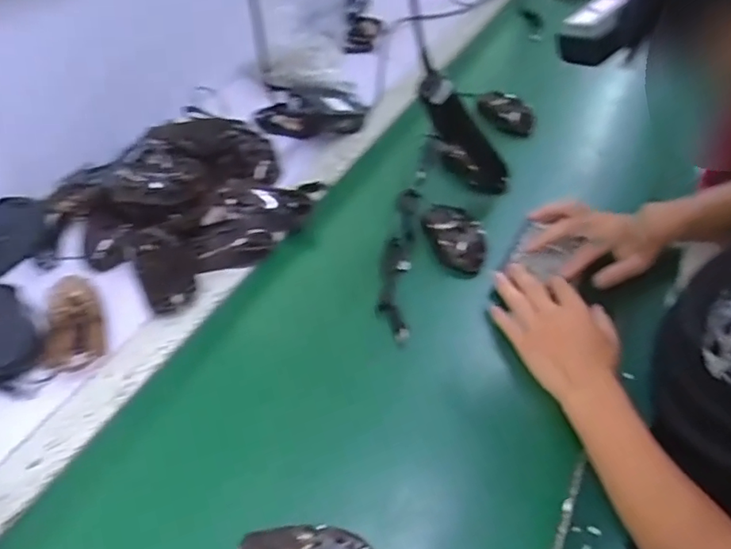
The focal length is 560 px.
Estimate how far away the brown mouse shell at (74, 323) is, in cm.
57.7
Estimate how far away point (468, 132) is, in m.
0.684
